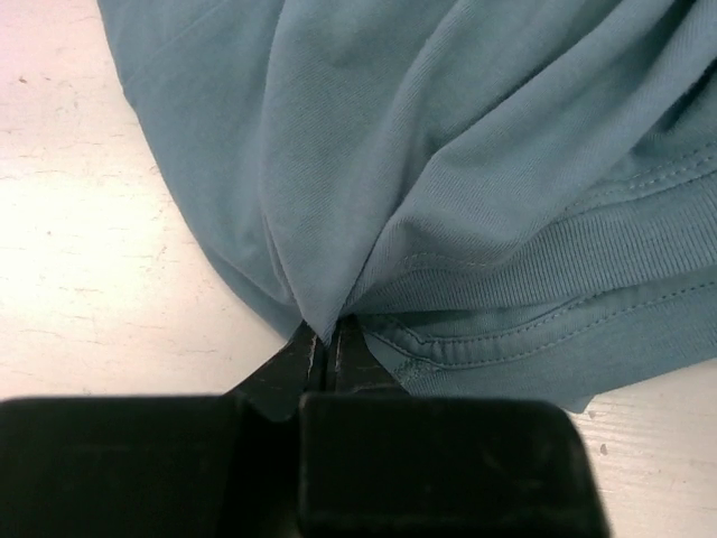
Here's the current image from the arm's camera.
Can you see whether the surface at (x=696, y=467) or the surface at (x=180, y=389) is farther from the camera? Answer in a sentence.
The surface at (x=180, y=389) lies farther out.
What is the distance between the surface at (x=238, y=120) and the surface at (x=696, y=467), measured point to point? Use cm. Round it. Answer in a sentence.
I get 19 centimetres.
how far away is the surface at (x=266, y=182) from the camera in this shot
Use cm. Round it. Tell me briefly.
Maybe 13 centimetres.
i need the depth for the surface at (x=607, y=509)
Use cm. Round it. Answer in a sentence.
I'd estimate 15 centimetres.
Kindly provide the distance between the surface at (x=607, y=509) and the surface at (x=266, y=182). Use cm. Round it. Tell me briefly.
About 15 centimetres.
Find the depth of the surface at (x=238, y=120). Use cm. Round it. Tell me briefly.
Close to 15 centimetres.
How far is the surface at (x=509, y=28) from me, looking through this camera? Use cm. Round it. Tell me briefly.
About 12 centimetres.
